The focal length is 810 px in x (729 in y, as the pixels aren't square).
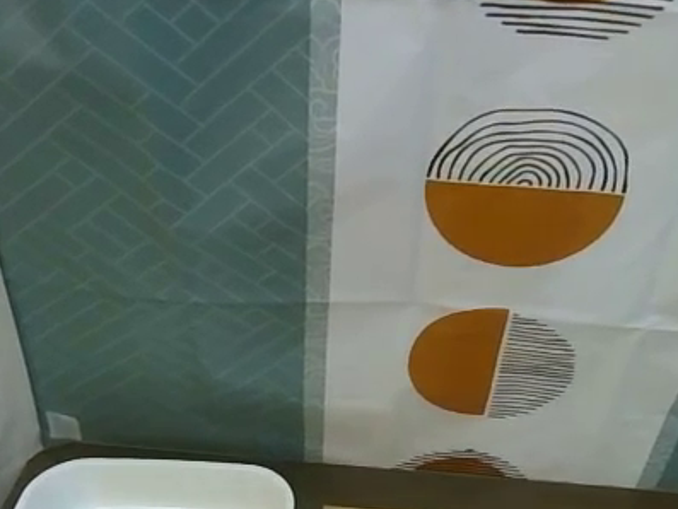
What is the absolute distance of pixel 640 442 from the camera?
75.4 cm

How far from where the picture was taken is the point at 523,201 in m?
0.630

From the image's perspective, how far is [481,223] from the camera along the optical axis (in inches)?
25.36

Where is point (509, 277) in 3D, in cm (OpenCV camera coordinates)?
(14.2, 2.1, 67.0)

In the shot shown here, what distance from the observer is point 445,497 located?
834 mm

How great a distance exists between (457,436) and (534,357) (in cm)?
13.5

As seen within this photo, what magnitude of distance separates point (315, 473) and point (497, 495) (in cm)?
20.2

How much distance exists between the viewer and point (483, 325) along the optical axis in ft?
2.310

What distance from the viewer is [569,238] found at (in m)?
0.642

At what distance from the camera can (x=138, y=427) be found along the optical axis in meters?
0.840

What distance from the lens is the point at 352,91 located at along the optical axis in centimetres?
58.9

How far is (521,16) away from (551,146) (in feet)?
0.346

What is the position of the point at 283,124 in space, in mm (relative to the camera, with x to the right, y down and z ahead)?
(-39, -100, 598)

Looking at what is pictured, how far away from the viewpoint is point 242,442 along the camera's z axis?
83.6 cm

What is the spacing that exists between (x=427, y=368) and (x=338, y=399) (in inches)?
3.84

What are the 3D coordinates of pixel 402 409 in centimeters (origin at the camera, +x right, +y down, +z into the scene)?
(6.2, 16.7, 76.8)
